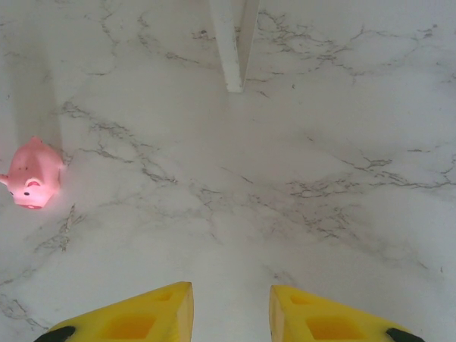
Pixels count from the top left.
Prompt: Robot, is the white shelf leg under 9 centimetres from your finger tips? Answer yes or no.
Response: No.

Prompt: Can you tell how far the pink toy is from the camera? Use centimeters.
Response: 20.3 centimetres.

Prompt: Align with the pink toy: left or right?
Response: Left.

